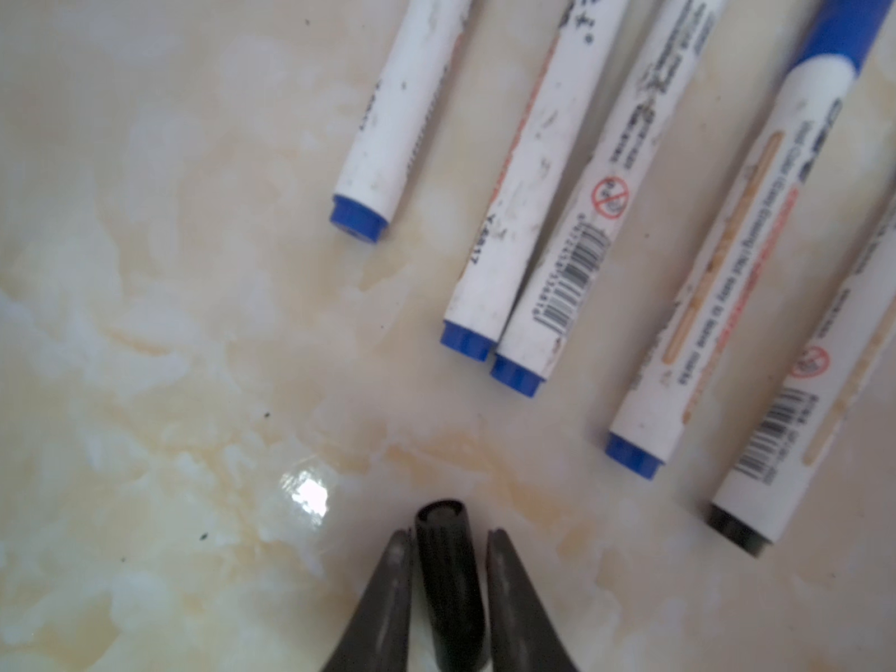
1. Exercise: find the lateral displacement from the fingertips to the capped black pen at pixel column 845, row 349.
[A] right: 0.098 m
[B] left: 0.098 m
[A] right: 0.098 m
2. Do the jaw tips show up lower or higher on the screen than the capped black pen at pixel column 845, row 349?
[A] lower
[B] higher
[A] lower
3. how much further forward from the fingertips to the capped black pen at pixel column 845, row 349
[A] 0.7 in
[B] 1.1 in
[A] 0.7 in
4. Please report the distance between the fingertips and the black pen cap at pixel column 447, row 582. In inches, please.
0.3 in
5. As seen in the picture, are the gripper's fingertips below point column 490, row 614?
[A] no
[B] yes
[A] no
